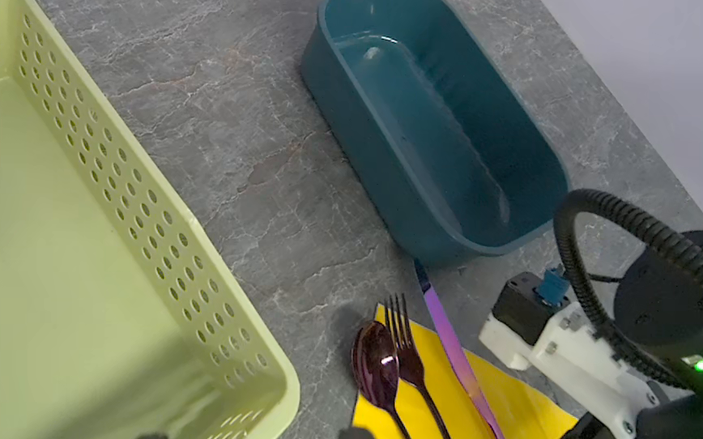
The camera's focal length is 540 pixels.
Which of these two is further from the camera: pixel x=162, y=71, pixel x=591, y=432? Pixel x=162, y=71
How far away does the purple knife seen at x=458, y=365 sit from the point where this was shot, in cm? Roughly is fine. 45 cm
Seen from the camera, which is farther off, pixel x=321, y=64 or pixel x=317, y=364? Pixel x=321, y=64
